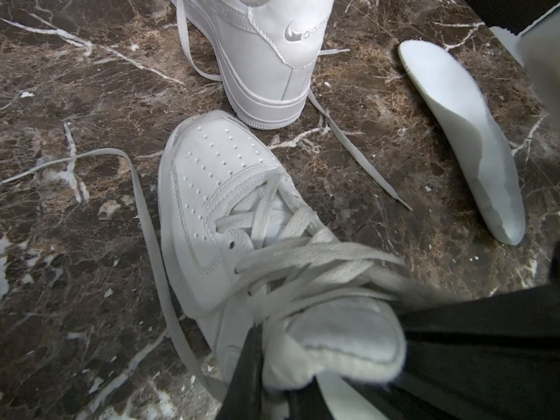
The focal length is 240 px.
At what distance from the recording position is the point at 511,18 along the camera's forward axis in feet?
1.414

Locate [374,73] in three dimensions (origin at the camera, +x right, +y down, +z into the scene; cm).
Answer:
(12.0, -16.4, 30.5)

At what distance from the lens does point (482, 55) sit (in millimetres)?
380

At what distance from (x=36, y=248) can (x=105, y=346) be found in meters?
0.082

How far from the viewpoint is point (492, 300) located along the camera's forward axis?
2.75 inches

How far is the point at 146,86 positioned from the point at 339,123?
0.201 m

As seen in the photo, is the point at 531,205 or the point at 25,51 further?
the point at 531,205

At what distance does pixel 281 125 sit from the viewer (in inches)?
8.96

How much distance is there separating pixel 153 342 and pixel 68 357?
0.165ft

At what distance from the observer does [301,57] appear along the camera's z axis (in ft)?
0.541

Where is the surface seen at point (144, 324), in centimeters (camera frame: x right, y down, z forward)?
(-9.5, 7.5, 16.2)

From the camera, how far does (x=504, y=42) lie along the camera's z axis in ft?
1.392

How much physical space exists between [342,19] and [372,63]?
7.6 cm

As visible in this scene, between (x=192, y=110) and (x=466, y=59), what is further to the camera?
(x=466, y=59)

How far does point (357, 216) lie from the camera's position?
233 millimetres

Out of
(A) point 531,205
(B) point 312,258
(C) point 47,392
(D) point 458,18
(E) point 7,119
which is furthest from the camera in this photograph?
(D) point 458,18

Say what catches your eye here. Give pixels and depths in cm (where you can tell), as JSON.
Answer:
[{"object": "tongue", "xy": [341, 335]}, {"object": "loose white insole", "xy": [465, 139], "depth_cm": 25.8}]

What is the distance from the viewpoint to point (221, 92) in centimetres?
23.7
